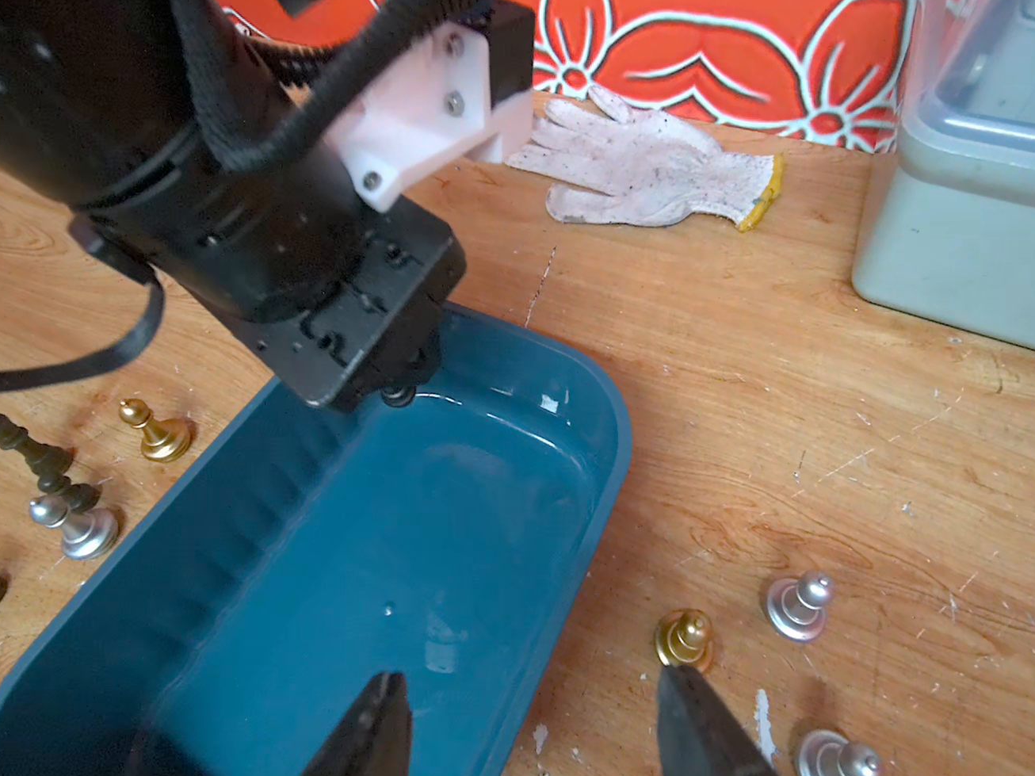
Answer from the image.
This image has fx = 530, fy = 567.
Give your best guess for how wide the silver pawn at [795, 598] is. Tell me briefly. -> roughly 0.026 m
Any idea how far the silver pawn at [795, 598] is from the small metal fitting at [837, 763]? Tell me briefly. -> About 0.057 m, straight-line.
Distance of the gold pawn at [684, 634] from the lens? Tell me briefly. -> 0.207 m, roughly.
